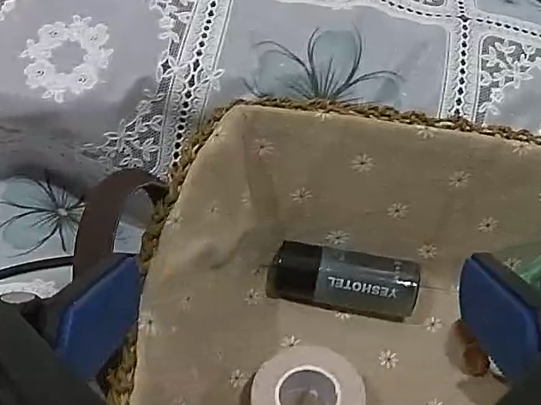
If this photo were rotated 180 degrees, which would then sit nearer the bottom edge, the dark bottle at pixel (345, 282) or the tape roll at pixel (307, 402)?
The dark bottle.
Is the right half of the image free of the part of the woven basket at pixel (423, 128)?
No.
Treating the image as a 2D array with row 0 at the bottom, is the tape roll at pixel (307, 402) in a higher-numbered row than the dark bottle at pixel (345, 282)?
No.
